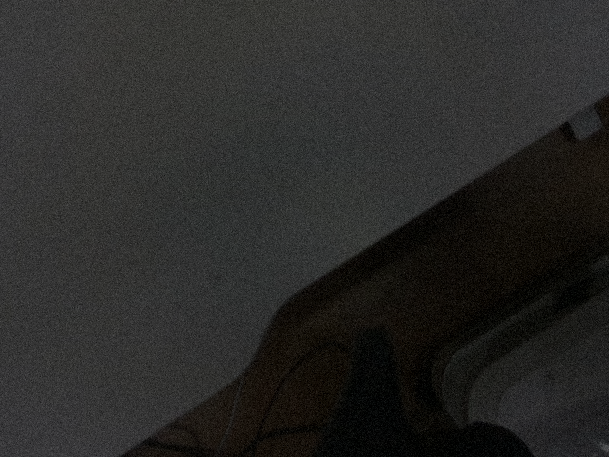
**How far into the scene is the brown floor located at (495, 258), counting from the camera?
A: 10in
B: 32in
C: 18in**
C: 18in

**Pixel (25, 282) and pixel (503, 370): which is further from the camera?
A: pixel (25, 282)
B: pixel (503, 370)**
B: pixel (503, 370)

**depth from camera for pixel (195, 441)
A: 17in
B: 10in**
A: 17in

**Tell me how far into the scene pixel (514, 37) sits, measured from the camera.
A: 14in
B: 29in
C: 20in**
A: 14in

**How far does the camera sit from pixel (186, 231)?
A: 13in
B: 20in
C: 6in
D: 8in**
A: 13in

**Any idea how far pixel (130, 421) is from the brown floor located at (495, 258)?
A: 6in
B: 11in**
B: 11in

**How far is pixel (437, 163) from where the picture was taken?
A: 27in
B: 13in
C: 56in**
B: 13in

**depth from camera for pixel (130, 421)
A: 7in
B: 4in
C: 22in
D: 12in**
D: 12in

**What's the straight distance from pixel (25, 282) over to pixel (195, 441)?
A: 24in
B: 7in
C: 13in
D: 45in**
B: 7in

